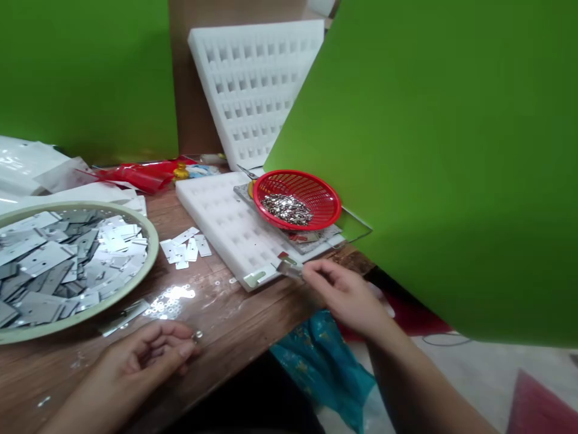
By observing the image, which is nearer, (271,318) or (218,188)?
(271,318)

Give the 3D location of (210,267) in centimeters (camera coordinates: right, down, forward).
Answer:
(-15.0, 13.0, 34.3)

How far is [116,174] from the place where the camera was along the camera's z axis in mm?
360

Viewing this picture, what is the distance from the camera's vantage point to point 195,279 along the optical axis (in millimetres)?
316

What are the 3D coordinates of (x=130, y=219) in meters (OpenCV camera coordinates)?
(-0.265, 0.006, 0.273)

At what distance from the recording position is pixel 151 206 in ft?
1.256

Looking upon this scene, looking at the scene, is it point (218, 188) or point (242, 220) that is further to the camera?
point (218, 188)

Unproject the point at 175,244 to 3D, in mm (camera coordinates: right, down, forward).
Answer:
(-225, 73, 343)

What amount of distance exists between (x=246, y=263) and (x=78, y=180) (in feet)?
1.414

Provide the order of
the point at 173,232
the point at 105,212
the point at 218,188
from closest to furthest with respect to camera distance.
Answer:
the point at 105,212
the point at 173,232
the point at 218,188

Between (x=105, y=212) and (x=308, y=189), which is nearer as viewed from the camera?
(x=105, y=212)

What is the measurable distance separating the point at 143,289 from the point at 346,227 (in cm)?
40.8

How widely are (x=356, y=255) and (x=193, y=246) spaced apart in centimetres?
38.5

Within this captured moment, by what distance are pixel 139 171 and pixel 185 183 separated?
108 millimetres

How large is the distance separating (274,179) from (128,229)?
293 mm

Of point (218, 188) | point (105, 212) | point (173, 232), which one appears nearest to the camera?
point (105, 212)

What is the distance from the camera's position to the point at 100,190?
31.0 cm

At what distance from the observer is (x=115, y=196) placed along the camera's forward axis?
319mm

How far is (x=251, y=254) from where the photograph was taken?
33.3cm

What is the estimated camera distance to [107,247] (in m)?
0.233

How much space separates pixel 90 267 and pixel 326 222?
14.09 inches

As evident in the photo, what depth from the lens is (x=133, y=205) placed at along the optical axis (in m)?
0.337

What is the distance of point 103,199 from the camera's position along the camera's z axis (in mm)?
305
